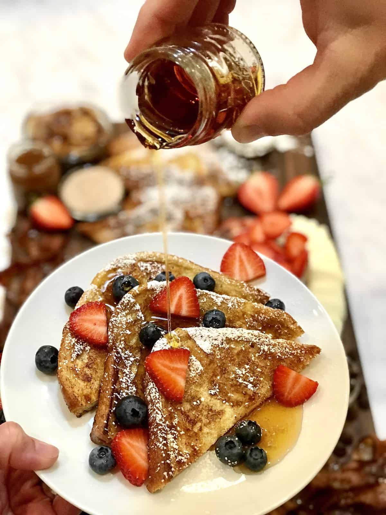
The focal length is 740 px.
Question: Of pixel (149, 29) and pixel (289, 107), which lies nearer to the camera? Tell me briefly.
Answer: Measured from the camera, the closer of pixel (149, 29) and pixel (289, 107) is pixel (289, 107).

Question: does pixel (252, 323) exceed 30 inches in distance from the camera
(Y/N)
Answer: N

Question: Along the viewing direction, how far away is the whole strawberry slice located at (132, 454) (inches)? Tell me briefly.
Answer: The z-distance from the camera to the whole strawberry slice located at (132, 454) is 14.3 inches.

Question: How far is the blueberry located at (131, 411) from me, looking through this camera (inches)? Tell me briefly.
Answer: The blueberry located at (131, 411) appears at a camera distance of 14.5 inches.

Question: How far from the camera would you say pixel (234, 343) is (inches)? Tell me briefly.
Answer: Pixel (234, 343) has a depth from the camera of 15.5 inches.

